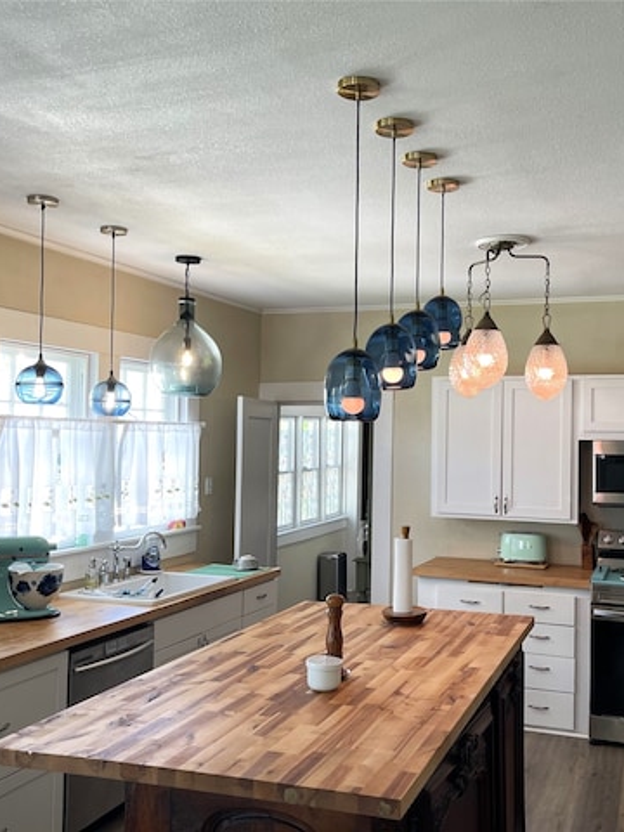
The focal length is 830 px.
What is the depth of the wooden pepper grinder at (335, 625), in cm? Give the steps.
Endpoints: (335, 593), (334, 657)
Actual size: about 19.1 cm
Size in the image = sqrt((335 - 334)^2 + (657 - 593)^2) = 64 px
Depth = focal length * actual size / size in the image = 830 * 19.1 / 64 = 247.7 cm
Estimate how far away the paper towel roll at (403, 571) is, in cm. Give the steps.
Endpoints: (402, 526), (402, 616)
Actual size: about 33.0 cm
Size in the image = 616 - 526 = 90 px
Depth = focal length * actual size / size in the image = 830 * 33.0 / 90 = 304.3 cm
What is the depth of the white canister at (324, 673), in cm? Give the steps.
Endpoints: (324, 653), (324, 692)
Actual size: about 10.8 cm
Size in the image = 692 - 653 = 39 px
Depth = focal length * actual size / size in the image = 830 * 10.8 / 39 = 229.8 cm
